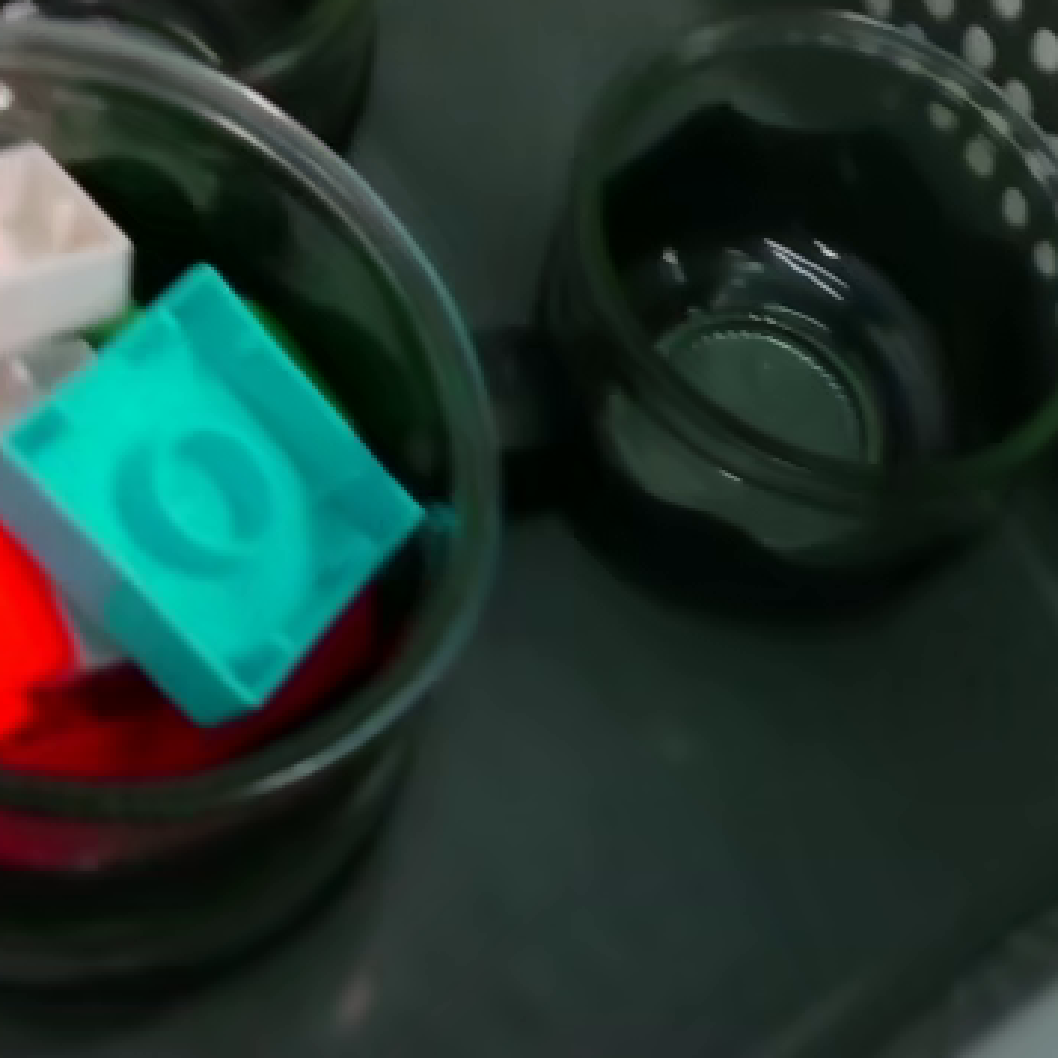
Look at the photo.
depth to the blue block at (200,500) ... 17.4 cm
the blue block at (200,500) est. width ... 3.2 cm
